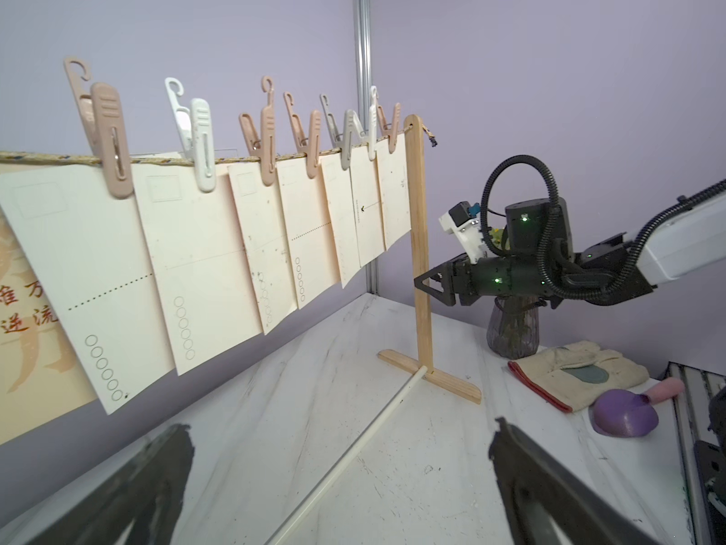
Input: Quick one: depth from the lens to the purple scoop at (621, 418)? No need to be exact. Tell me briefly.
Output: About 517 mm from the camera.
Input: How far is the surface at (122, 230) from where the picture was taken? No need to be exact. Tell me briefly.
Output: It's 175 mm away.
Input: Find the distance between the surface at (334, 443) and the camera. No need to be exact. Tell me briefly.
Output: 504 mm, roughly.
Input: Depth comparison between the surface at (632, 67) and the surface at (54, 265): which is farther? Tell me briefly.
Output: The surface at (632, 67) is further.
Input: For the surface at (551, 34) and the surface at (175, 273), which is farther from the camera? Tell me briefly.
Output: Probably the surface at (551, 34).
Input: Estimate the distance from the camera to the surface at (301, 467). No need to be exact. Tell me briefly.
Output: I'd estimate 469 mm.
